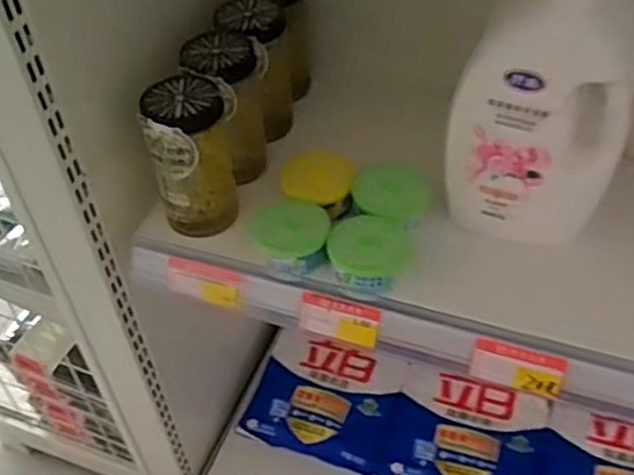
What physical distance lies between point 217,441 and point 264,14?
672mm

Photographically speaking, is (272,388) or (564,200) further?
(272,388)

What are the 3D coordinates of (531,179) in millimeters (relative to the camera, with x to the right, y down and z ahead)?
(172, -46, 595)

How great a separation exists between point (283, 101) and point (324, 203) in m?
0.149

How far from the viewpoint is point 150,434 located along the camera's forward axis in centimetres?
94.8

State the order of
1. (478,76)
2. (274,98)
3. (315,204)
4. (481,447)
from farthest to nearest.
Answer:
(481,447) > (274,98) > (315,204) > (478,76)

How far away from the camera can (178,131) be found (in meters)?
0.578

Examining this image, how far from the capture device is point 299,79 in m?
0.806

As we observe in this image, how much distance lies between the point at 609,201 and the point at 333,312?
1.025 feet

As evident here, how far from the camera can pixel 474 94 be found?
576 mm

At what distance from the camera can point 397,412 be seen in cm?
104.0

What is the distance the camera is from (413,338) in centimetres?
111.0

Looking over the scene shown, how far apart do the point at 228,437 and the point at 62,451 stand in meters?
0.296

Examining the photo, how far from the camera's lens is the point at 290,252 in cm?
63.6

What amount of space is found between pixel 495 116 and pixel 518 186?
0.067 m

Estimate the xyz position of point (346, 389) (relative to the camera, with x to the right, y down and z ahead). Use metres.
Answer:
(0.044, 0.231, 1.069)

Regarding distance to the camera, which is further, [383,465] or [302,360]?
[302,360]

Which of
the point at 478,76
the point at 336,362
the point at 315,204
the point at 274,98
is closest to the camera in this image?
the point at 478,76

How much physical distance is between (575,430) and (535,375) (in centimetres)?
51.7

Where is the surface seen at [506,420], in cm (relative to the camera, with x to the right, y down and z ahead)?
(27.4, 26.7, 103.6)

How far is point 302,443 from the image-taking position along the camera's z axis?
3.344ft

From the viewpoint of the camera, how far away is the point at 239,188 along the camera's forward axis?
677 mm

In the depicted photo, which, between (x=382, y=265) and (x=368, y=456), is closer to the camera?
(x=382, y=265)
